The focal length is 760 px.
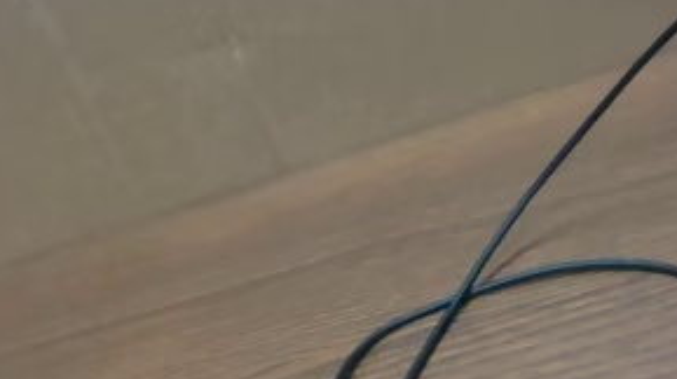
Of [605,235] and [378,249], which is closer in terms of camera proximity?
[605,235]

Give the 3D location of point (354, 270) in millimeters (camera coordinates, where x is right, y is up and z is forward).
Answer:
(10, -51, 481)

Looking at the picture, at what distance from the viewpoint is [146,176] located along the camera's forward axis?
676 millimetres

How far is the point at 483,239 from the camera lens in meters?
0.456

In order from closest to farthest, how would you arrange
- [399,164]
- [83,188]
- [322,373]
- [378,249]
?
[322,373] → [378,249] → [399,164] → [83,188]

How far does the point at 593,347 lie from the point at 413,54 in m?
0.315

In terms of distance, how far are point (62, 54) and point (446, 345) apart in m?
0.422

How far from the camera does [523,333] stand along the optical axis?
37.3 centimetres

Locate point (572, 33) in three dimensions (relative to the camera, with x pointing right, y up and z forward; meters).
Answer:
(0.176, 0.118, 0.583)

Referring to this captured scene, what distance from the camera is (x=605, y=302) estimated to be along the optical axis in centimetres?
37.2

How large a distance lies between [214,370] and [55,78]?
330mm

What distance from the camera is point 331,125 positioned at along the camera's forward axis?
0.636 m

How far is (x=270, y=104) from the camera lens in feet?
2.076

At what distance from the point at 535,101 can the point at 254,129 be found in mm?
230

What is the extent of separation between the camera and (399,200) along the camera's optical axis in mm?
539

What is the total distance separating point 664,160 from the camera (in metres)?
0.457

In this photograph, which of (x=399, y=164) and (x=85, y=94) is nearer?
(x=399, y=164)

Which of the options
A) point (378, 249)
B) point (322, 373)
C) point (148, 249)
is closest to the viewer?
point (322, 373)

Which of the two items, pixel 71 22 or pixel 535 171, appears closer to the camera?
pixel 535 171

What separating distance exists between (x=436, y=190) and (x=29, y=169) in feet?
1.257

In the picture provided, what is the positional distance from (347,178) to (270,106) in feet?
0.313

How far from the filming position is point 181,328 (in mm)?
497

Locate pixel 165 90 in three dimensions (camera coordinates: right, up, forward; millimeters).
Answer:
(-146, 84, 636)
